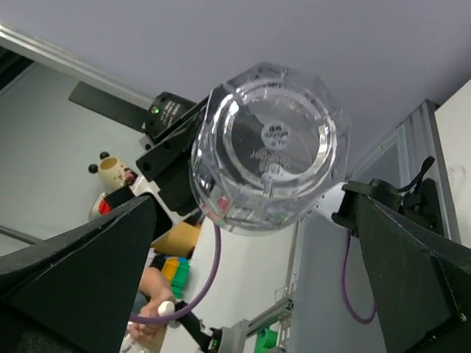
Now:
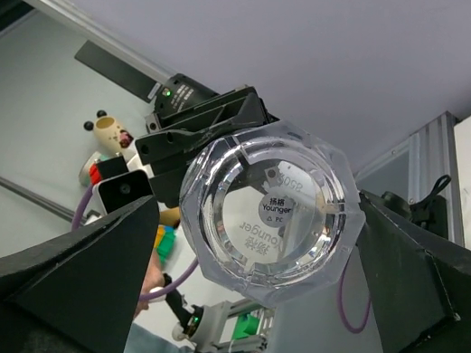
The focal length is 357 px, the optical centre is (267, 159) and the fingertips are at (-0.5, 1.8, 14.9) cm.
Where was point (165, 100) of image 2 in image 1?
[155, 118]
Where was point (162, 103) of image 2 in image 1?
[152, 120]
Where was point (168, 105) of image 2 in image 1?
[158, 122]
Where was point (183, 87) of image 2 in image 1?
[170, 103]
